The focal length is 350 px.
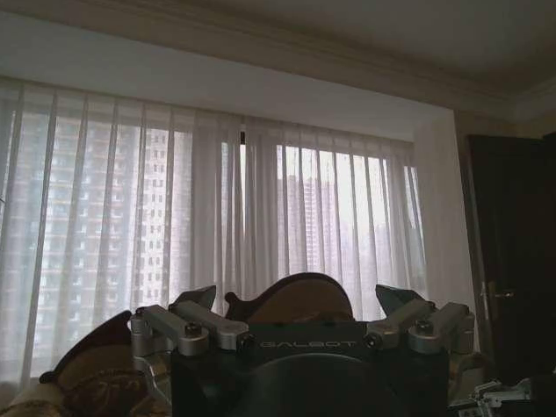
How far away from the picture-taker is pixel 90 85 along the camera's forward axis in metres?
2.224

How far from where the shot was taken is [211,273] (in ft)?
8.286

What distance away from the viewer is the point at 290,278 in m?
2.115

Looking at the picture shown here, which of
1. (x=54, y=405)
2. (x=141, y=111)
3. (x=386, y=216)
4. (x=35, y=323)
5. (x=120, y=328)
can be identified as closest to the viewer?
(x=54, y=405)

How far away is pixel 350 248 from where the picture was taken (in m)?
3.027

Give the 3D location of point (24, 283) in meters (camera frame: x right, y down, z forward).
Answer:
(-1.537, 0.453, 2.081)

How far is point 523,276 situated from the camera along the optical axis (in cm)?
222.3

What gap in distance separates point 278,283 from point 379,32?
1605mm

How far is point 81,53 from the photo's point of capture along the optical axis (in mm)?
1848

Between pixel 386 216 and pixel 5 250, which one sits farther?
pixel 386 216

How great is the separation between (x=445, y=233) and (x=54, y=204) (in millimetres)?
2690

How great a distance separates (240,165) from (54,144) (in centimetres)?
128.3

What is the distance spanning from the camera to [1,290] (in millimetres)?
2035

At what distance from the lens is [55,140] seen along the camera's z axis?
2.289 m

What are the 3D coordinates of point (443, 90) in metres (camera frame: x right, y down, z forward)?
(1.185, -0.844, 2.473)

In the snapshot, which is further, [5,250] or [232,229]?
[232,229]

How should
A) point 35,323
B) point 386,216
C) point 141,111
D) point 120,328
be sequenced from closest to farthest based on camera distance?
point 120,328, point 35,323, point 141,111, point 386,216

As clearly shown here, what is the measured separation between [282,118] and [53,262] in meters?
1.886

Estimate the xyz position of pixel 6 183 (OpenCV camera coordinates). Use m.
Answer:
(-1.687, -0.158, 2.144)

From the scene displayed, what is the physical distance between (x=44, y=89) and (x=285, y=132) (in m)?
1.779

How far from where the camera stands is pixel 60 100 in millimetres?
2341

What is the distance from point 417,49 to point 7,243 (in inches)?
110.62

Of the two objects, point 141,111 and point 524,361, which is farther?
point 141,111
